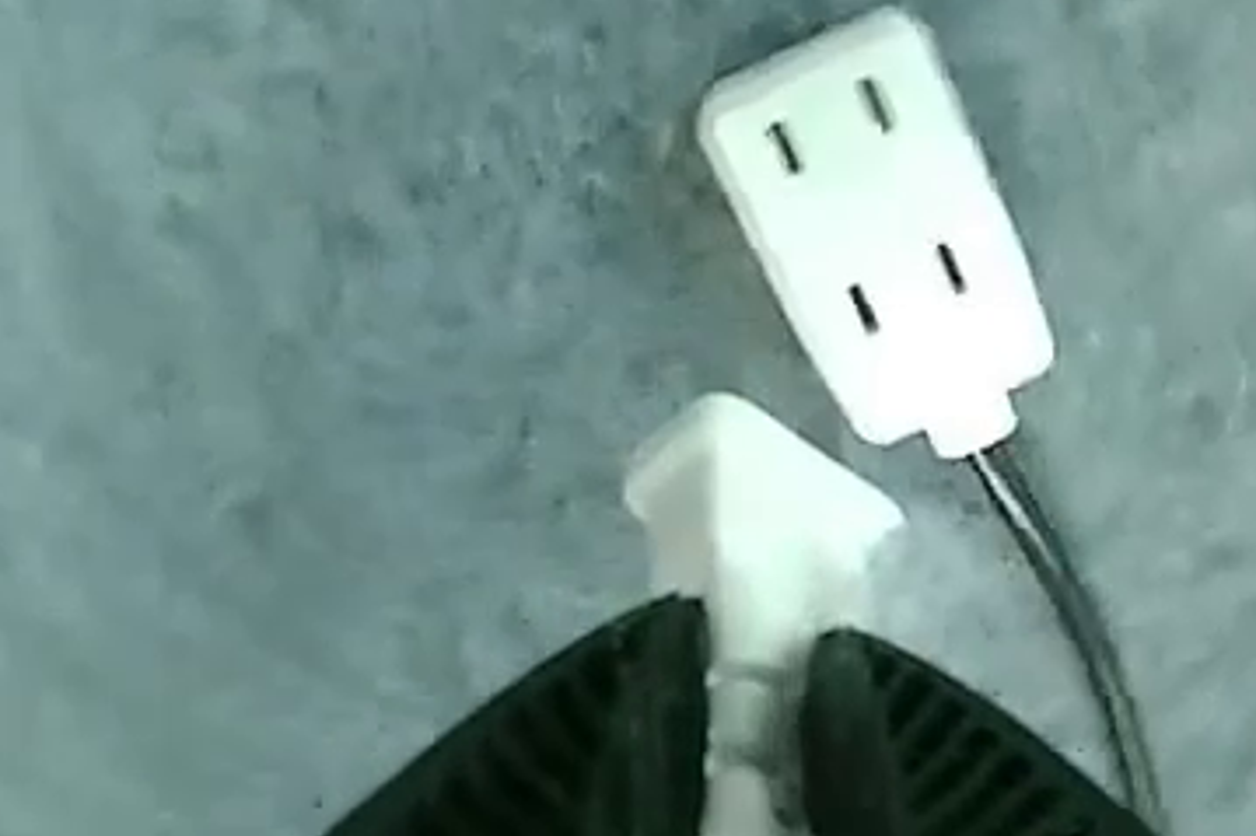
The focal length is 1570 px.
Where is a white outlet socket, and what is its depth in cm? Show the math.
Location: (879, 239)
Endpoints: (795, 45), (978, 450)
Span in the image = sqrt((978 - 795)**2 + (450 - 45)**2) = 444 px
Physical span ~ 5.8 cm
Distance = focal length * physical span / span in the image = 1570 * 5.8 / 444 = 20.5 cm
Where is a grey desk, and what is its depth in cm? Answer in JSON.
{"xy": [131, 47], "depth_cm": 19.5}
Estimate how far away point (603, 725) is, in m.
0.110
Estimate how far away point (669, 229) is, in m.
0.207
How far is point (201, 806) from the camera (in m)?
0.214
